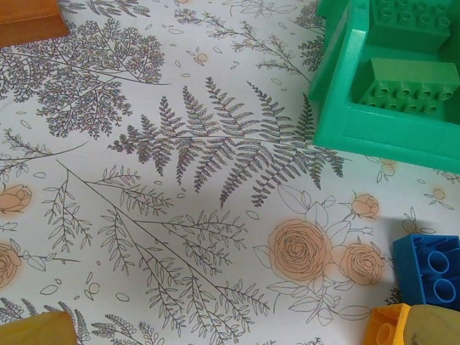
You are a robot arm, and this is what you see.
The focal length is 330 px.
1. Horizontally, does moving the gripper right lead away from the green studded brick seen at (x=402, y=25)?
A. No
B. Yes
A
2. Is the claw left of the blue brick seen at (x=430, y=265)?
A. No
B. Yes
B
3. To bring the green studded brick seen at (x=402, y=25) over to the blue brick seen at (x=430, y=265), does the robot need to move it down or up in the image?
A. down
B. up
A
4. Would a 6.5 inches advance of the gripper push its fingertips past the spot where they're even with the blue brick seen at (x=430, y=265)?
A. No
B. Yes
B
